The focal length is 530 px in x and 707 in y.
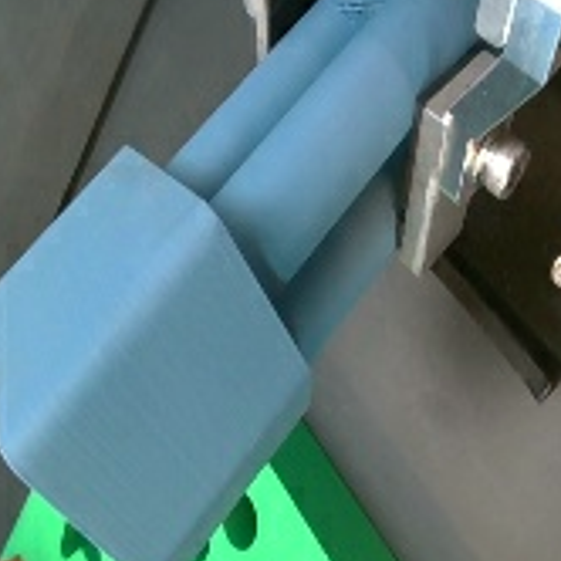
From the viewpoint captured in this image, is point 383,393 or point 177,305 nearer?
point 177,305

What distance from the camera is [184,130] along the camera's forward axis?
370 millimetres

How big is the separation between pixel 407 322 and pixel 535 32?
18.0 cm

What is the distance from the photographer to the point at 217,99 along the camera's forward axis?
1.161 feet

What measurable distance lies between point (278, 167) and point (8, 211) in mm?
388

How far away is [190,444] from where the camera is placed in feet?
0.320

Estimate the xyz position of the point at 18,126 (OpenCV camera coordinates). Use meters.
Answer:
(-0.194, -0.086, 0.407)

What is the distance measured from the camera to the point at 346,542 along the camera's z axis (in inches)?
10.08

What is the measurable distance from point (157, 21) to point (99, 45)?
0.143 feet

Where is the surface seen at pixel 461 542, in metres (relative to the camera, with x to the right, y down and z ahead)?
(0.089, 0.097, 0.255)

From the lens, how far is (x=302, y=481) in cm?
26.7

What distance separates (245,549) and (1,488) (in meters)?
0.300

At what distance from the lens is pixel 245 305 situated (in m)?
0.096

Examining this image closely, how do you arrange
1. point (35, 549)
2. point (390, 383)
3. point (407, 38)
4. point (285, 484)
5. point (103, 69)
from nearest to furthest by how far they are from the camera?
point (407, 38) → point (285, 484) → point (390, 383) → point (35, 549) → point (103, 69)

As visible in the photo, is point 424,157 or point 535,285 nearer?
point 424,157

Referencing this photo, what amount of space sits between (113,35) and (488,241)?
0.946 feet

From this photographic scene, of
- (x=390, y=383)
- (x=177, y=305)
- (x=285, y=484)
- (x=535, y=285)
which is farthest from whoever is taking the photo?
(x=390, y=383)

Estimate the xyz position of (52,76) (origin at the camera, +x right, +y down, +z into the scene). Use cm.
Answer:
(-16.6, -11.2, 39.6)

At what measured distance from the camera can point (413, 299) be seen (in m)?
0.273

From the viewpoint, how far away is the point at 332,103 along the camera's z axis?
0.107 meters

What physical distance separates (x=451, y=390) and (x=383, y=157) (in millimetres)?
170

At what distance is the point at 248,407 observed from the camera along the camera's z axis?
10.2 centimetres
